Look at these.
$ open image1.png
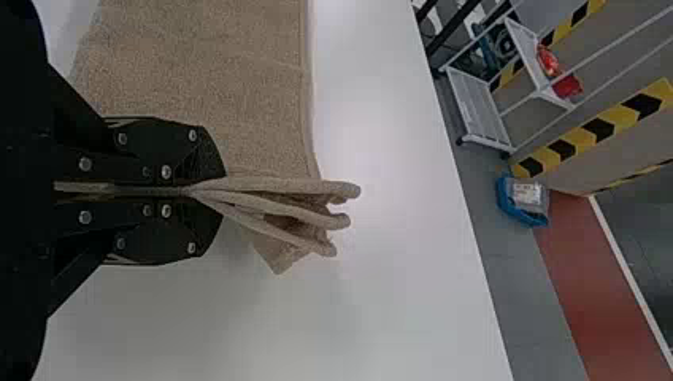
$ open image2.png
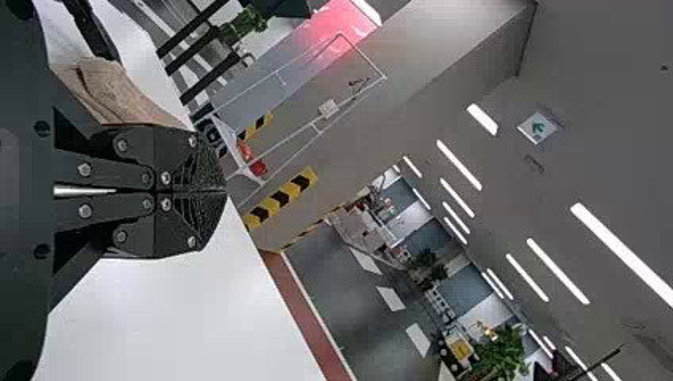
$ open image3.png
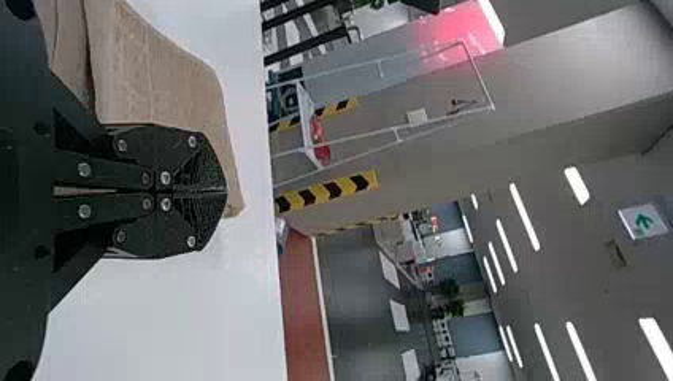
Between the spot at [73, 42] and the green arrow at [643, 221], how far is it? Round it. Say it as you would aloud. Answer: one hundred thirty-one inches
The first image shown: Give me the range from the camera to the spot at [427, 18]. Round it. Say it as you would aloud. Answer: ninety-eight inches
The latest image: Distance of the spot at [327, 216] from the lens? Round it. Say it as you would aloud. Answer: one hundred seven inches
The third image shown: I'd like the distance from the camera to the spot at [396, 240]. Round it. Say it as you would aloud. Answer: two hundred seventy-seven inches
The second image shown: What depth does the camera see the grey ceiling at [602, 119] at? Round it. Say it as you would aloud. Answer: ninety-nine inches
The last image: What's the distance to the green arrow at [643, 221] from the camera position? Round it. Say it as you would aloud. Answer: ninety-nine inches
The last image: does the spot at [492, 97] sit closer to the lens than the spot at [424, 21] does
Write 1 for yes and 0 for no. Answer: 1
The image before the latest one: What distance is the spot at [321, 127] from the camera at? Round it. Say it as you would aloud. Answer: one hundred inches
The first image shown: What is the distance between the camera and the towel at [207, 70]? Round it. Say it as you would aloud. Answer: twelve inches
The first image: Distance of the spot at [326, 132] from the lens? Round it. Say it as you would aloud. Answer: thirteen inches
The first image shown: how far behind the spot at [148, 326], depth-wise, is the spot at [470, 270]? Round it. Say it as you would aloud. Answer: six inches
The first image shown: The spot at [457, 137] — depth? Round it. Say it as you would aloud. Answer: seventy-nine inches
